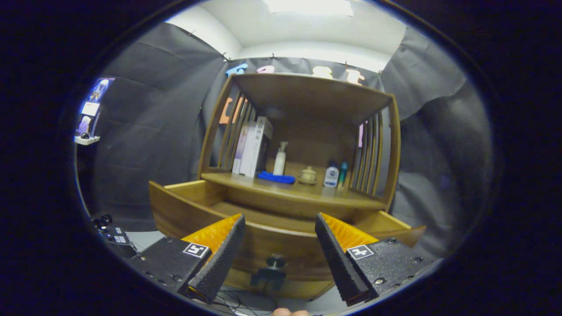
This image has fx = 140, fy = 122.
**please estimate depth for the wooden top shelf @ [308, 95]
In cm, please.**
Roughly 46.9 centimetres.

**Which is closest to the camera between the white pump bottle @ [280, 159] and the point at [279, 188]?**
The point at [279, 188].

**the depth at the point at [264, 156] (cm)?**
Roughly 62.3 centimetres.

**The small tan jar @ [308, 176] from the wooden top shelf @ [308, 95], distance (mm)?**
Roughly 377 millimetres.

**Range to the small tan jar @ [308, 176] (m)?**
Roughly 0.592 metres.

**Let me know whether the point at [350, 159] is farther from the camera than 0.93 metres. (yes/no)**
No.

